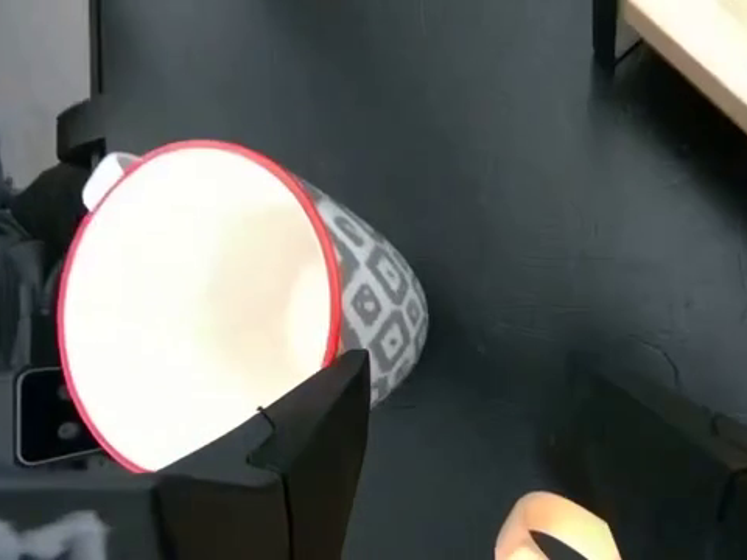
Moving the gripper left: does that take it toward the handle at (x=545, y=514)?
no
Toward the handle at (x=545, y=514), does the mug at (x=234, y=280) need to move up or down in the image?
down
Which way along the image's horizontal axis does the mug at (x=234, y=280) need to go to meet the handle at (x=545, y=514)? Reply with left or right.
right
